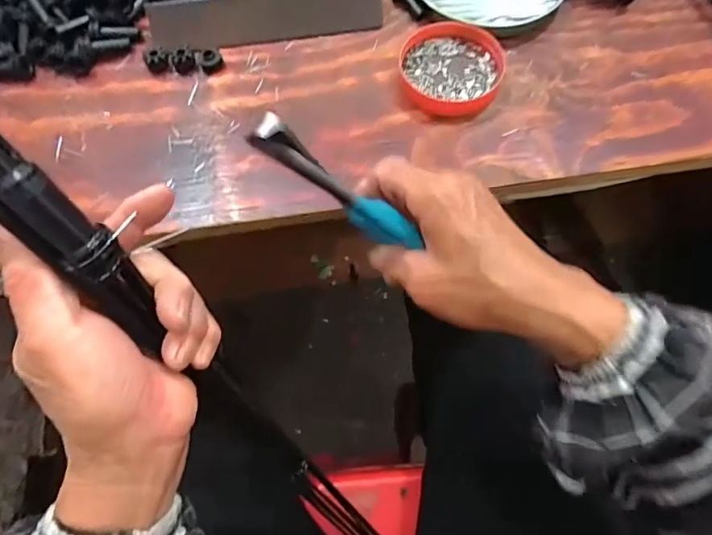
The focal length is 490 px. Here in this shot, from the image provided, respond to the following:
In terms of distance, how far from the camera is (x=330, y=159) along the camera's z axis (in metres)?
0.36

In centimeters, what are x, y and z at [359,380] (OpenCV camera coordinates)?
(0.8, 23.8, 102.6)

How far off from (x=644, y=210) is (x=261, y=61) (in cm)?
98.1

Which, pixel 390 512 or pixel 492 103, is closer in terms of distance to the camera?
pixel 492 103

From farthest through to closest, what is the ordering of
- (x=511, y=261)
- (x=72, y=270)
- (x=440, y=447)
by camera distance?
(x=440, y=447), (x=511, y=261), (x=72, y=270)

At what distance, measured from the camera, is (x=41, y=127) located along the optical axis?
1.258 feet

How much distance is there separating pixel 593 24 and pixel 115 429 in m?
0.46

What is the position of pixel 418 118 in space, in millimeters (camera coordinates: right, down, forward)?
(48, -114, 375)

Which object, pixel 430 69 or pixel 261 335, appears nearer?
pixel 430 69

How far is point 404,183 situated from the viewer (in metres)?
0.26

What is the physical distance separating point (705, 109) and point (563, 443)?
295 millimetres

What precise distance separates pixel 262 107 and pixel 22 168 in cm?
22.6

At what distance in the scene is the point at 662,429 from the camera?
21.4cm

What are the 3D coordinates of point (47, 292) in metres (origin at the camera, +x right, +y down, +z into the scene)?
(-0.129, 0.011, 0.204)

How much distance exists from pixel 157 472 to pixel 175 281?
0.09m

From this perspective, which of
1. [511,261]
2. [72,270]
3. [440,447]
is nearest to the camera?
[72,270]

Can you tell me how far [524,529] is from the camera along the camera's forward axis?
1.441 ft

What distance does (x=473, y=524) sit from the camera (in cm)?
45.9

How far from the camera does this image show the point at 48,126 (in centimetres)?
38.3

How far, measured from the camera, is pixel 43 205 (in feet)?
0.64

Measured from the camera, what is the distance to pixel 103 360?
20.8 cm

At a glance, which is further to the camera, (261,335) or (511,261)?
(261,335)

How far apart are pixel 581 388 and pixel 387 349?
30.40 inches
